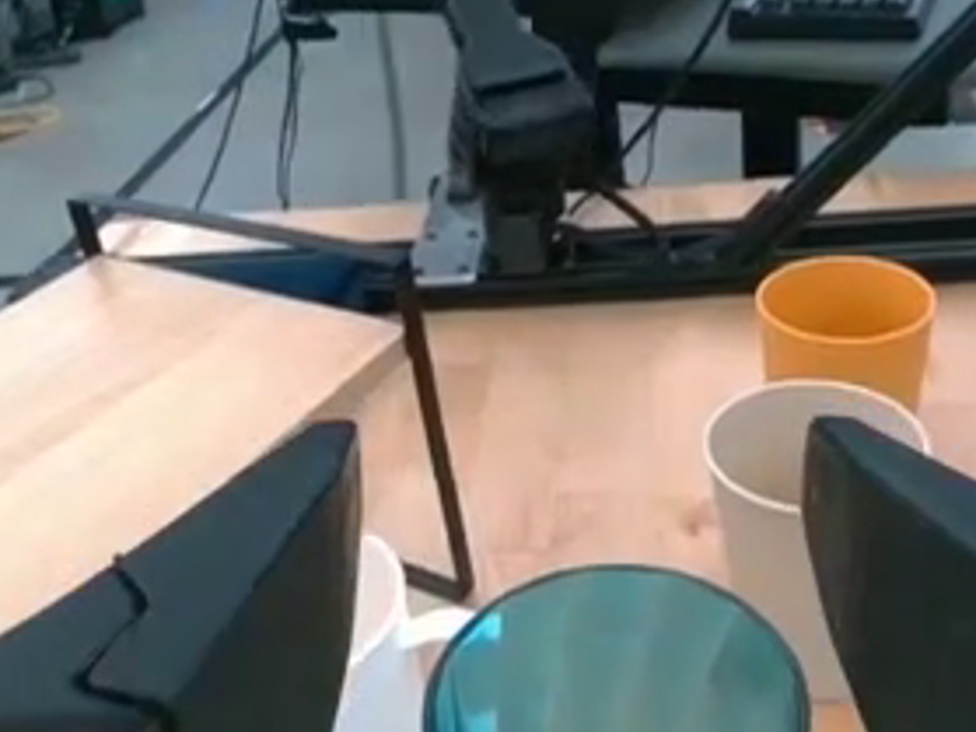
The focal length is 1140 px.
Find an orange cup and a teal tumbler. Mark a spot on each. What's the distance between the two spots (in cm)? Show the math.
Orange cup: at (844, 306), depth ≈ 55.2 cm
Teal tumbler: at (620, 695), depth ≈ 30.5 cm
Difference across the image ≈ 17.1 cm
Depth difference = 55.2 − 30.5 = 24.7 cm
Distance = √(difference across the image² + depth difference²) = √(17.1² + 24.7²) = 30.0 cm
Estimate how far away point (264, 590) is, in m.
0.074
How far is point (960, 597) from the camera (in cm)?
7.8
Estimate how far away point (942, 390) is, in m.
0.628
